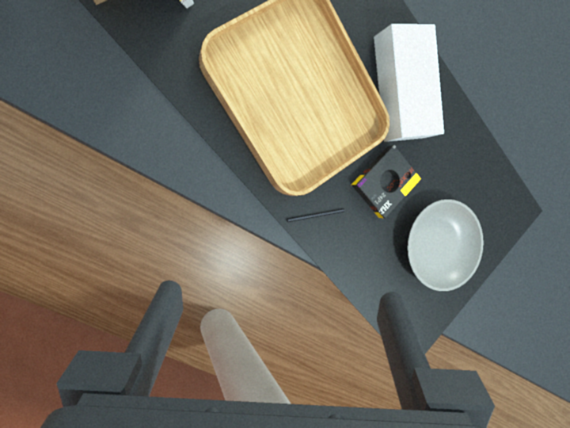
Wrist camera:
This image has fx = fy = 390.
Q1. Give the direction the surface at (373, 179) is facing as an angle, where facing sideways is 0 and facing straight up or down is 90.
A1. 90 degrees

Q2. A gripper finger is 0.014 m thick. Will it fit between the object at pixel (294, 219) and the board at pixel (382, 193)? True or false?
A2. true

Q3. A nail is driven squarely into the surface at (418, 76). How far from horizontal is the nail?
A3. 90 degrees

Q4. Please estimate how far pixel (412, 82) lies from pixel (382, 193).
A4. 0.126 m

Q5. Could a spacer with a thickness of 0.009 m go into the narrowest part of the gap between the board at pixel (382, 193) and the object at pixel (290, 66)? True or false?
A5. true

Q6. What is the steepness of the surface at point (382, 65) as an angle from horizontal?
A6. 90 degrees

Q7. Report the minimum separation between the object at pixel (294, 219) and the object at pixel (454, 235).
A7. 0.081 m

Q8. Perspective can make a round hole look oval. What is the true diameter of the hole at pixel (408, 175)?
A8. 0.008 m

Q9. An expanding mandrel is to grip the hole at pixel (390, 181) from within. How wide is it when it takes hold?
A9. 0.027 m

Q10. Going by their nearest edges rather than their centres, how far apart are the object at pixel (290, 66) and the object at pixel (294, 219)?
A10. 0.024 m

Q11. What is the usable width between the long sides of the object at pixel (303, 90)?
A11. 0.147 m

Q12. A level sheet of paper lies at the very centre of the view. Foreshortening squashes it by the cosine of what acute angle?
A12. 19 degrees

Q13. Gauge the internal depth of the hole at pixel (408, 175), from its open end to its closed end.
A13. 0.004 m

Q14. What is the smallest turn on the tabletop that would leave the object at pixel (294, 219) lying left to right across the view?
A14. 9 degrees

